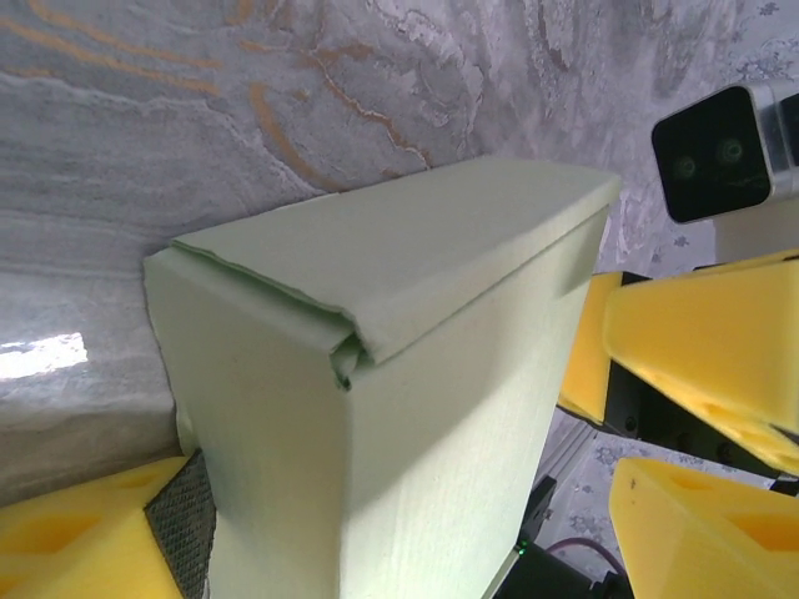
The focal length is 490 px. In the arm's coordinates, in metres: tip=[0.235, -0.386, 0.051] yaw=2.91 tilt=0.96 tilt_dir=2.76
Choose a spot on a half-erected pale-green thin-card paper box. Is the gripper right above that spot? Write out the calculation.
Half-erected pale-green thin-card paper box: at (365, 342)
Spot straight below the gripper: (412, 484)
Error right in the image ~ -0.016 m
Error up in the image ~ 0.045 m
Image right, in the arm's axes = (cos(yaw), sin(yaw)) = (cos(2.91), sin(2.91)) = (-0.973, 0.230)
Image up, in the arm's axes = (-sin(yaw), cos(yaw)) = (-0.230, -0.973)
Move = error right * image right + error up * image up = -0.016 * (-0.973, 0.230) + 0.045 * (-0.230, -0.973) = (0.005, -0.047) m
Target = tip + move = (0.235, -0.386) + (0.005, -0.047) = (0.240, -0.433) m
Length of the move = sqrt(0.005**2 + (-0.047)**2) = 0.047 m
Lined up (within 0.02 m)? 0.047 >= 0.02, so no
